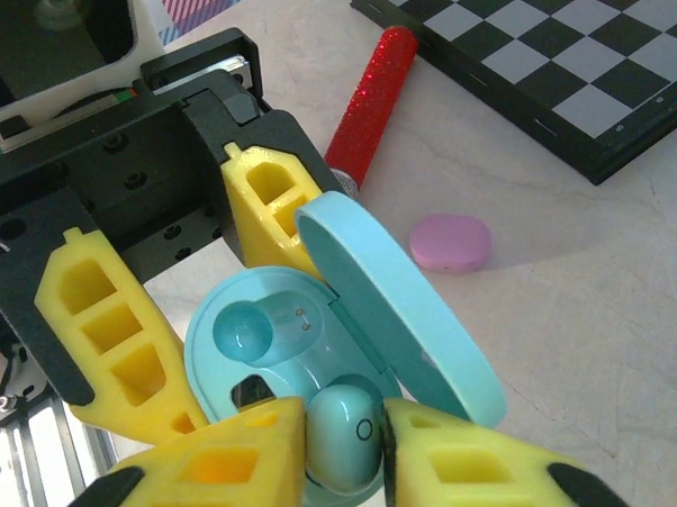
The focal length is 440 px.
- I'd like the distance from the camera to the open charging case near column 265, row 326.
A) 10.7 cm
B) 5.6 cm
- A
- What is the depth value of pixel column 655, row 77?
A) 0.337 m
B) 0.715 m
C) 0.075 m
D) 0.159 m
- A
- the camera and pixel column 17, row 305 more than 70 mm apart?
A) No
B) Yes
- B
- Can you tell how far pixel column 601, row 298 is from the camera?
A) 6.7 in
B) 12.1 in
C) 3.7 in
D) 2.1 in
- B
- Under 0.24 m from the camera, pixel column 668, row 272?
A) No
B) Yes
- A
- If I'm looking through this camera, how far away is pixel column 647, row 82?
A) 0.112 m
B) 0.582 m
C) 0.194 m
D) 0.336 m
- D
